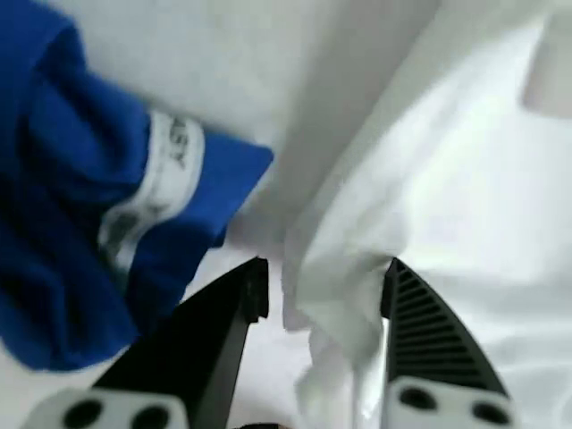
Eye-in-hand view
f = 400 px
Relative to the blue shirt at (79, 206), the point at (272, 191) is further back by 0.9 in.
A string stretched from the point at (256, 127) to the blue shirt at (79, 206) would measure 1.8 in.
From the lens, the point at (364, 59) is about 3.5 in away.
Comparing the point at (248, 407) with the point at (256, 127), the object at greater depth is the point at (248, 407).
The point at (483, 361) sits 3.4 in from the camera.
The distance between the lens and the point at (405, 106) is 3.8 in.
